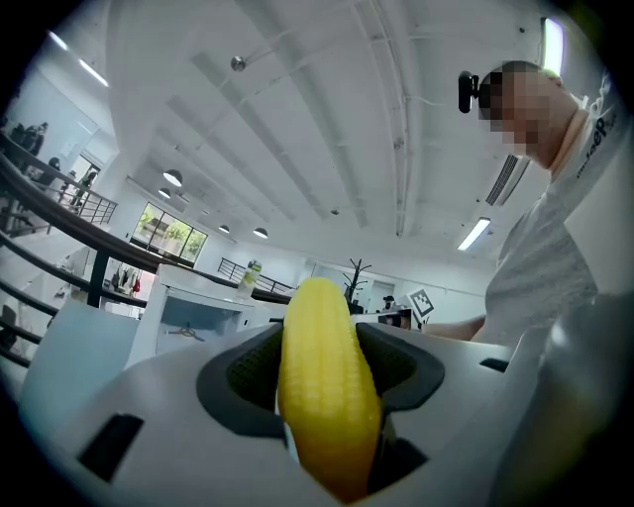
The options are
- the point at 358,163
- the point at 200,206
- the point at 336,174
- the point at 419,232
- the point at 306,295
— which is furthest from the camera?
the point at 200,206

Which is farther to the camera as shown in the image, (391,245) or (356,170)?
(391,245)

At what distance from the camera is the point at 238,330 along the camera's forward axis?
50.6 cm

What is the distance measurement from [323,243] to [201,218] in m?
4.892

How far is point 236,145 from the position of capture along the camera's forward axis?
287.7cm

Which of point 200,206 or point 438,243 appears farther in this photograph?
point 200,206

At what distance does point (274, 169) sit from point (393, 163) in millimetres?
2825

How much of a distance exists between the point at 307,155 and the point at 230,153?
6.961ft

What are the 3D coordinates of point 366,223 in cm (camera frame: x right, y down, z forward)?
(149.3, -92.1, 454.3)

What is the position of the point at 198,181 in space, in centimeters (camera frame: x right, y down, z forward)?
(-413.2, -244.9, 407.3)

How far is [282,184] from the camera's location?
3.985m

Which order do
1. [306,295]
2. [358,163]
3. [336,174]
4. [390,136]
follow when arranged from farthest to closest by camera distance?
[336,174]
[358,163]
[390,136]
[306,295]

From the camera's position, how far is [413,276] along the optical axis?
3596mm

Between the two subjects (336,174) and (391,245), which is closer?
(336,174)

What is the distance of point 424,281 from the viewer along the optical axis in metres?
3.425

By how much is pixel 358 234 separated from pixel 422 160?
3.007 meters

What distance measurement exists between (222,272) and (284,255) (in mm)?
2679

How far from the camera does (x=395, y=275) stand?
12.538 feet

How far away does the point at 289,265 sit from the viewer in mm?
5365

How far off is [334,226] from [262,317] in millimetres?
4836

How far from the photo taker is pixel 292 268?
5323 mm

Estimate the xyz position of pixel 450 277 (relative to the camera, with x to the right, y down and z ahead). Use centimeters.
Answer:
(341.5, 65.7, 312.7)

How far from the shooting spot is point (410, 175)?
2.152m
